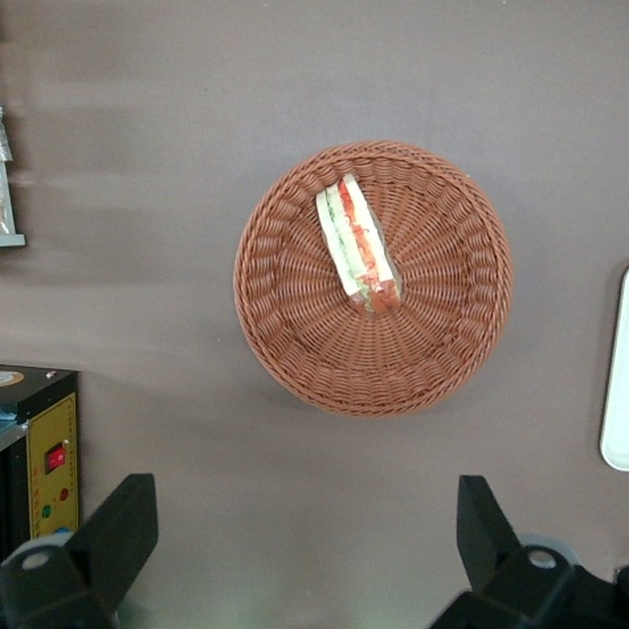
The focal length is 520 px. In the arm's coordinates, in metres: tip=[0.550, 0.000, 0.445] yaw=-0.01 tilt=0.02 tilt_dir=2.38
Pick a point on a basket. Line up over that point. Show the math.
Basket: at (355, 364)
Going straight down, the gripper lands at: (342, 306)
Offset right in the image ~ 0.014 m
Offset up in the image ~ -0.069 m
Image right, in the arm's axes = (cos(yaw), sin(yaw)) = (cos(-0.01), sin(-0.01)) = (1.000, -0.010)
Image up, in the arm's axes = (-sin(yaw), cos(yaw)) = (0.010, 1.000)
Move = offset right * image right + offset up * image up = 0.014 * (1.000, -0.010) + (-0.069) * (0.010, 1.000) = (0.013, -0.069) m
Goal = tip + move = (0.550, 0.000) + (0.013, -0.069) = (0.563, -0.069) m
Length of the move = sqrt(0.013**2 + (-0.069)**2) = 0.070 m
Lined up before moving (within 0.02 m)? 0.070 >= 0.02, so no
